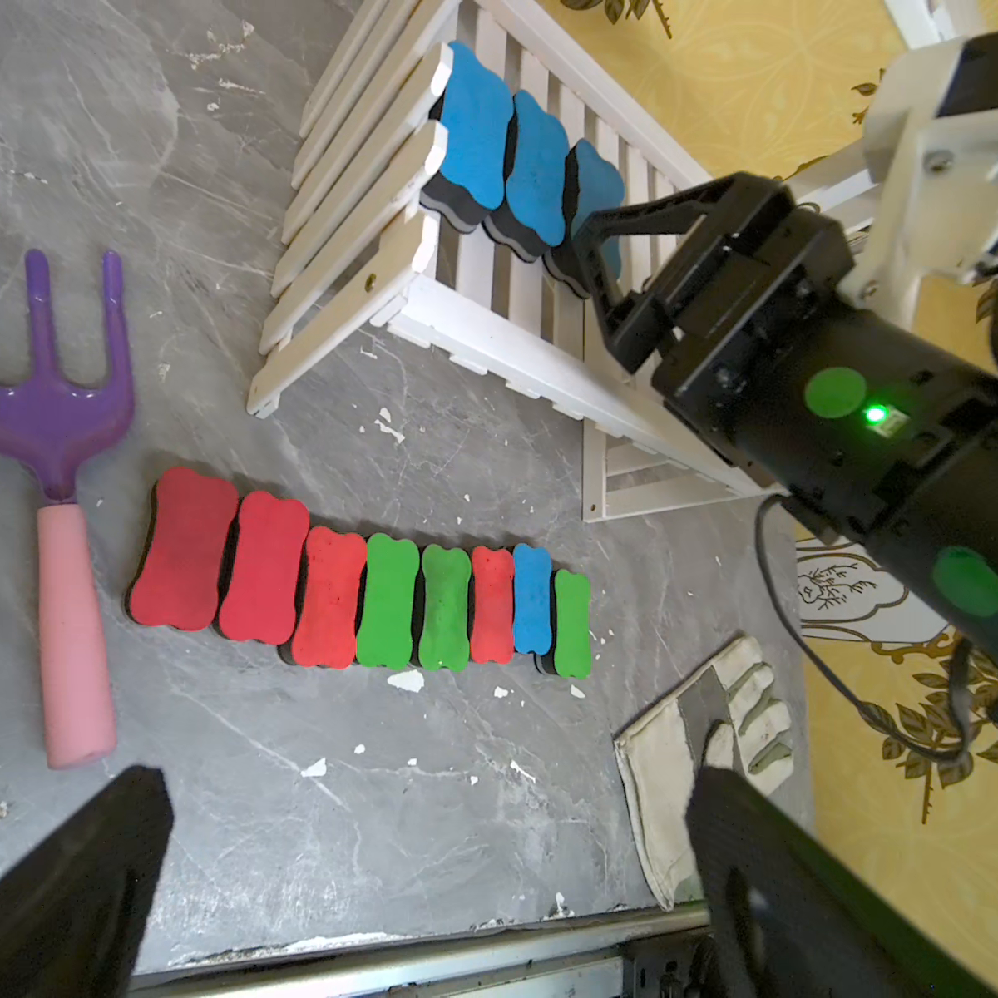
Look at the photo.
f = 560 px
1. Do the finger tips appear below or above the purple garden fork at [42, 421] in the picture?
below
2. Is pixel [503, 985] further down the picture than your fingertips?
yes
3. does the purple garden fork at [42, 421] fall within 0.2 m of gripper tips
no
